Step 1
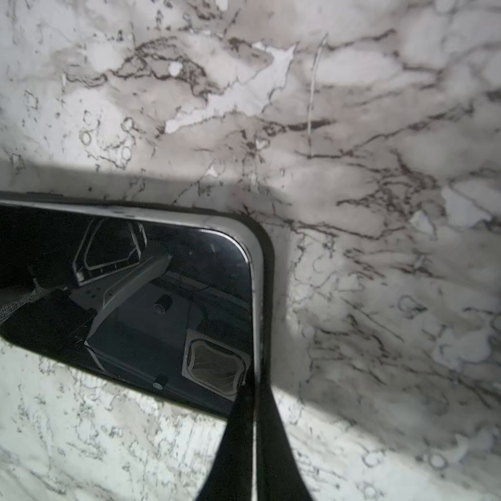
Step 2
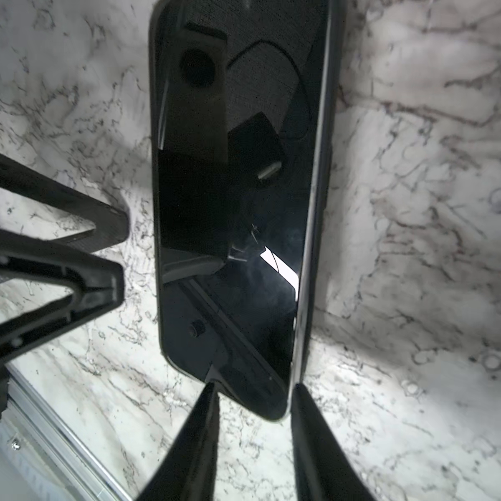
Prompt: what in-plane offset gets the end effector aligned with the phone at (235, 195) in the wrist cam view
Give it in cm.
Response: For the TCP to aim directly at the phone at (235, 195), the required in-plane correction is 0.7 cm to the left and 5.4 cm up.

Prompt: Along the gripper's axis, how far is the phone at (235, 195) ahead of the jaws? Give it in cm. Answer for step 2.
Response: The gripper's remaining advance to be level with the phone at (235, 195) is 4.1 cm.

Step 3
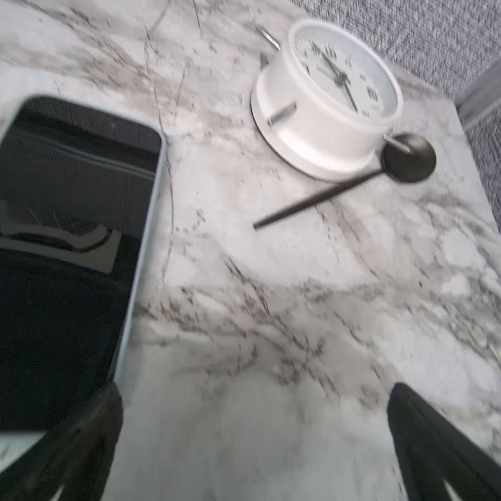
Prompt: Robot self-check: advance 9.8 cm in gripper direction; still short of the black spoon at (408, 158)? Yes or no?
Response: yes

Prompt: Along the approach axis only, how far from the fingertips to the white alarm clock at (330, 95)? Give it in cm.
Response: To be level with the white alarm clock at (330, 95), the gripper must still advance 15.5 cm.

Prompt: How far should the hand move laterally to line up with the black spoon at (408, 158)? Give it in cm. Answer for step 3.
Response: Seen from the wrist camera, the black spoon at (408, 158) is offset from the fingertips by 14.7 cm to the right.

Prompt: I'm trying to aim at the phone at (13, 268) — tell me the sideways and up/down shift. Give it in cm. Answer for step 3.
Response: In the wrist camera view, aligning the jaws with the phone at (13, 268) takes a move of 9.9 cm to the left and 2.5 cm up.

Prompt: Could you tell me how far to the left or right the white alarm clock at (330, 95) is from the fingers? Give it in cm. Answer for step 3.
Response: The horizontal offset in the image from the tool tip to the white alarm clock at (330, 95) is 5.4 cm to the right.

